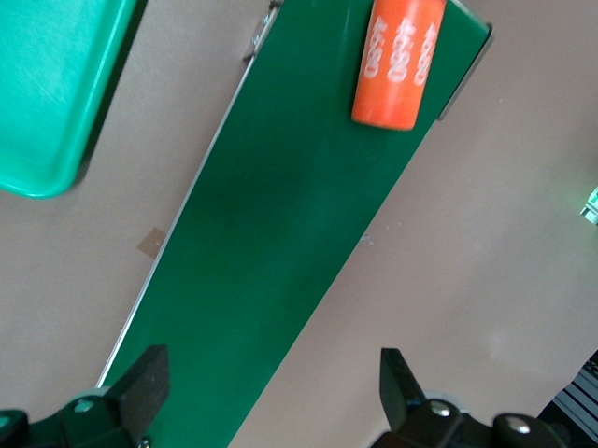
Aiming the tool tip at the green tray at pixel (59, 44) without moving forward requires seventeen centimetres left and eighteen centimetres up.
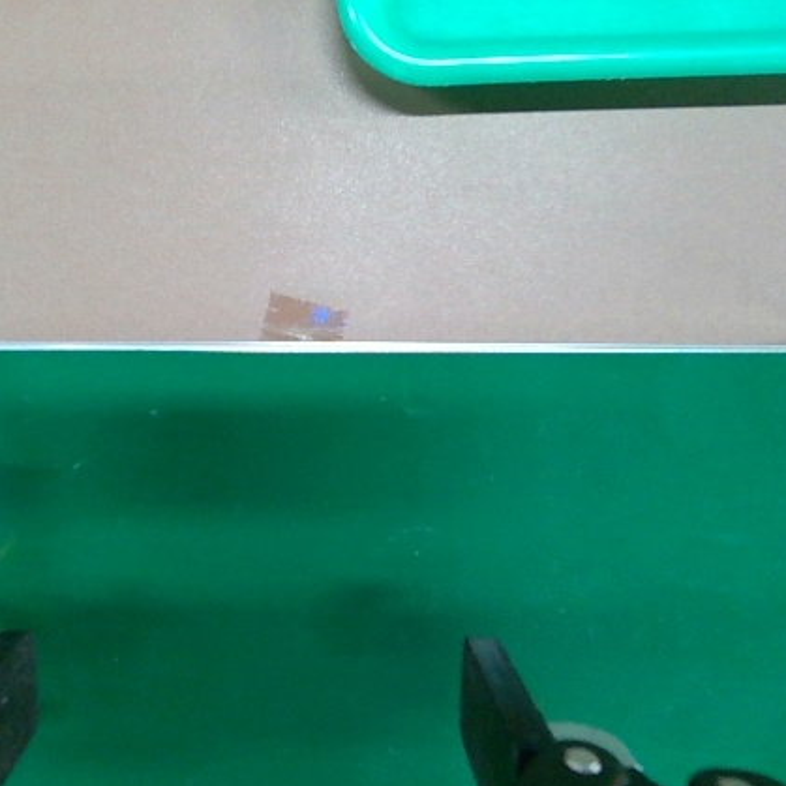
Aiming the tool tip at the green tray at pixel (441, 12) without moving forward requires six centimetres right and eighteen centimetres up.
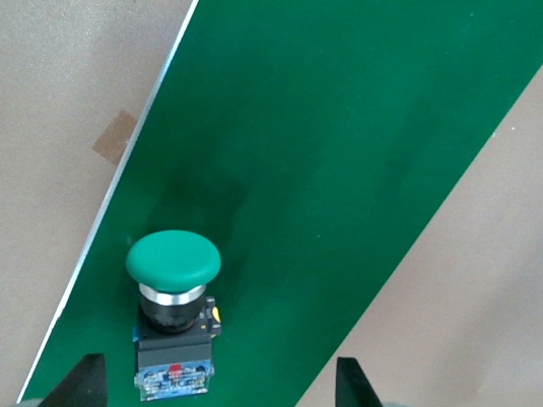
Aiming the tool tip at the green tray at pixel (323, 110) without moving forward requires four centimetres right and eleven centimetres up.
